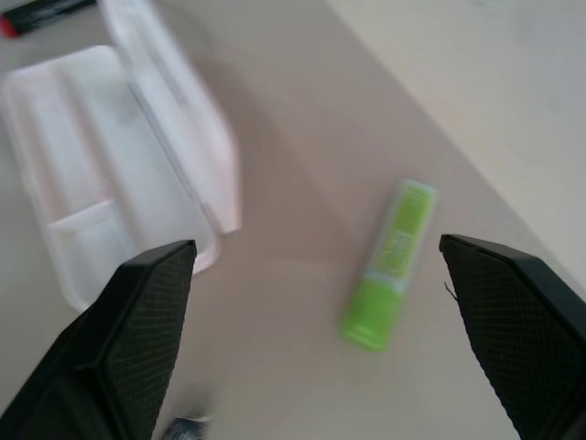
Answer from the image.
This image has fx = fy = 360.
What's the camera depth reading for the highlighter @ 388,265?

approx. 23.6cm

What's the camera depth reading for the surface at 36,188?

approx. 25.7cm

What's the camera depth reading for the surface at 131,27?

approx. 23.2cm

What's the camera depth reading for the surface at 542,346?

approx. 6.3cm

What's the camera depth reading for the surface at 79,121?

approx. 28.5cm

